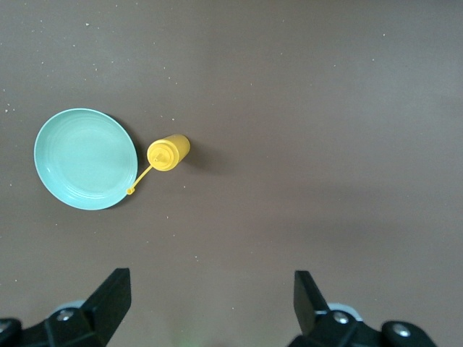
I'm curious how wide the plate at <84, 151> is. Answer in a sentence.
The plate at <84, 151> is approximately 19.6 centimeters in width.
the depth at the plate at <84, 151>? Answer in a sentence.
The depth of the plate at <84, 151> is 55.0 centimeters.
